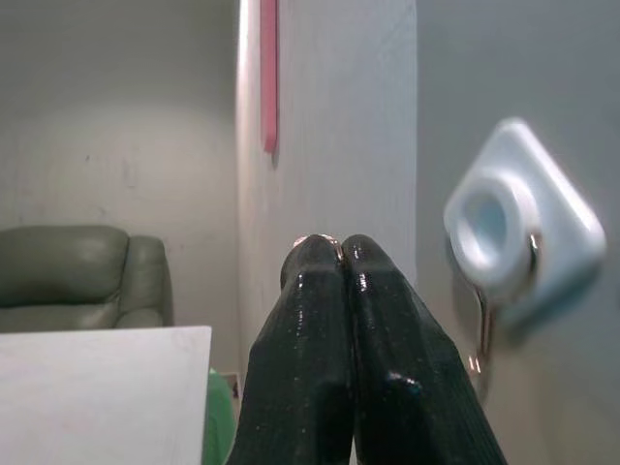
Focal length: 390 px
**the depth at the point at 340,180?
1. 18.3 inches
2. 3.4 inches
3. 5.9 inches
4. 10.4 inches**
4

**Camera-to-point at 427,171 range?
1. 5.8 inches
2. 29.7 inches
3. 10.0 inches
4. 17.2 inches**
1

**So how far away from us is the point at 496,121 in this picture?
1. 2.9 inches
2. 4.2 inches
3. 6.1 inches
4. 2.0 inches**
2

